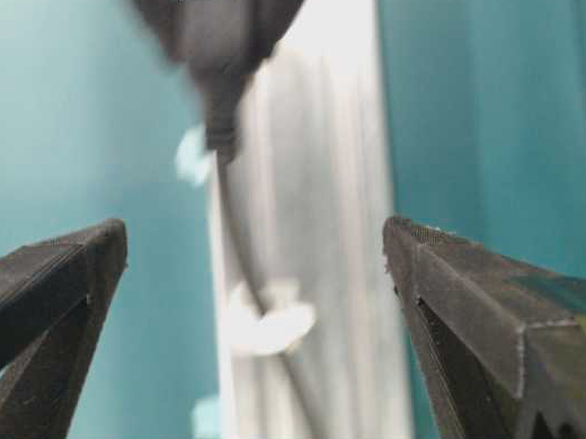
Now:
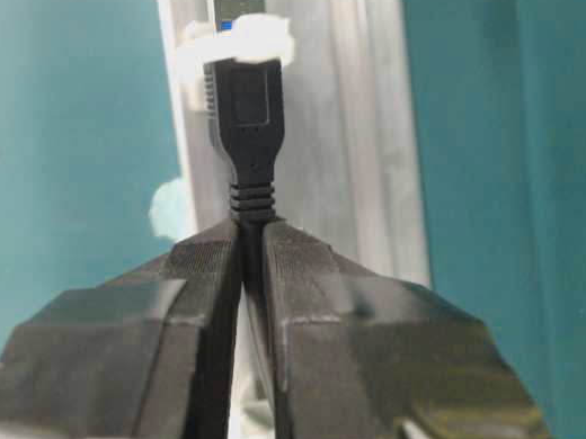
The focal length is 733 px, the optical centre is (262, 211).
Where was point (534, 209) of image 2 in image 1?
[475, 178]
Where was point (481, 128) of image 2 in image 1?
[431, 112]
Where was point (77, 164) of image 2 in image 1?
[116, 121]
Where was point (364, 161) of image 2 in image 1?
[334, 118]
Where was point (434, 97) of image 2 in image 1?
[393, 86]
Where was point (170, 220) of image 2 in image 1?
[184, 167]
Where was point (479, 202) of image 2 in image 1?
[430, 168]
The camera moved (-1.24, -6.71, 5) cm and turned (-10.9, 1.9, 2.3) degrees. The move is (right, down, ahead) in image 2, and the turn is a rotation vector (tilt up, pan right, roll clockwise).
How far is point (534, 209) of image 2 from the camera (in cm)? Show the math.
Match in image 1: (475, 178)
Lens distortion: small
Without the rotation = (475, 178) rotated by (10.9, -1.9, -2.3) degrees = (450, 28)
Parallax in y = 28 − 209 = -181 px
Pixels from centre = 28 − 211 = -183 px
Depth = (focal length × move down − pixels from centre × move ahead) / parallax = (733 × (-6.71) − (-183) × 5) / (-181) = (-4918.43 − (-915)) / (-181) = -4003.43 / (-181) = 22.1 cm
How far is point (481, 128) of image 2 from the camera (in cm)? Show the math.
Match in image 1: (431, 112)
Lens distortion: small
Without the rotation = (431, 112) rotated by (10.9, -1.9, -2.3) degrees = (406, -41)
Parallax in y = -41 − 128 = -169 px
Pixels from centre = -41 − 211 = -252 px
Depth = (focal length × move down − pixels from centre × move ahead) / parallax = (733 × (-6.71) − (-252) × 5) / (-169) = (-4918.43 − (-1260)) / (-169) = -3658.43 / (-169) = 21.6 cm
